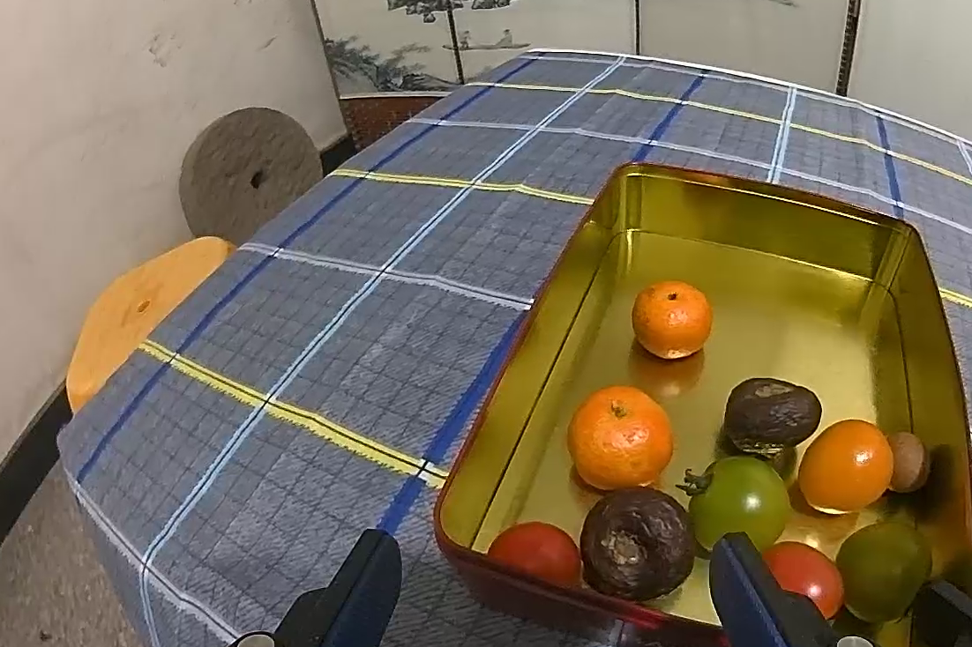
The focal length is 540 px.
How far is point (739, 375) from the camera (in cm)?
24.5
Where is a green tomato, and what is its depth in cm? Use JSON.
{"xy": [738, 492], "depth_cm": 17.3}
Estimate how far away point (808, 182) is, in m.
0.358
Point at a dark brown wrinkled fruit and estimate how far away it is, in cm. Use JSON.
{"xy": [636, 536], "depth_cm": 17.2}
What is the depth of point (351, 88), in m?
1.437
